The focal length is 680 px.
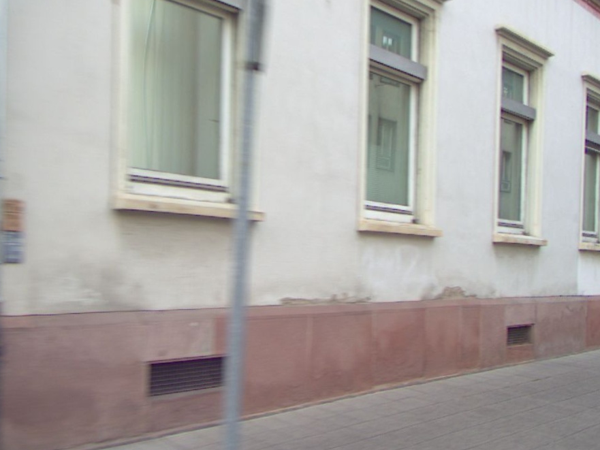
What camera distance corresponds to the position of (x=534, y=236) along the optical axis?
10032mm

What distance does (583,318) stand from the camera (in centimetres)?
1138

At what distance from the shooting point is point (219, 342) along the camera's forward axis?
18.1 ft

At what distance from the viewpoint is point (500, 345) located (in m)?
9.26

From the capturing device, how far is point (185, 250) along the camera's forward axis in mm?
5368

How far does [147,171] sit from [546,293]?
724 centimetres

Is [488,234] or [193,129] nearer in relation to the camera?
[193,129]

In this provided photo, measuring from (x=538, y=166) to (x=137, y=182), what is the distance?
23.3 ft

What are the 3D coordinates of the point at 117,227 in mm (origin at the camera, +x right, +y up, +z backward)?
(-1353, -8, -4891)

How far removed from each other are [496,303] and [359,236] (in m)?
2.97

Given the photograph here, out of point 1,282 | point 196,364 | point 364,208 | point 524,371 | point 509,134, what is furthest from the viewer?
point 509,134

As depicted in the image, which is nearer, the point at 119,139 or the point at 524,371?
the point at 119,139

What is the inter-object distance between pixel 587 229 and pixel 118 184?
8970 mm

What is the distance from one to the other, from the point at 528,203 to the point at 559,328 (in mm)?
1883

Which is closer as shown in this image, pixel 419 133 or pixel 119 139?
pixel 119 139

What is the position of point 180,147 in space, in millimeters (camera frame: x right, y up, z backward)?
(-1145, 710, -6406)

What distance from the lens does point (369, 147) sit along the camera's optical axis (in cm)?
849

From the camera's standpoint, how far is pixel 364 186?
7.17m

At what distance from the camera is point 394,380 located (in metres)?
7.41

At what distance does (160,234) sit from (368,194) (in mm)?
3959

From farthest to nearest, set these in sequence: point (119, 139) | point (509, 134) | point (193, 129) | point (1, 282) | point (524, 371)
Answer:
point (509, 134)
point (524, 371)
point (193, 129)
point (119, 139)
point (1, 282)

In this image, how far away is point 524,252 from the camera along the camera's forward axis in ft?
33.0

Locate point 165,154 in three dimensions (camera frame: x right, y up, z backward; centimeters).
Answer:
(-126, 63, -628)
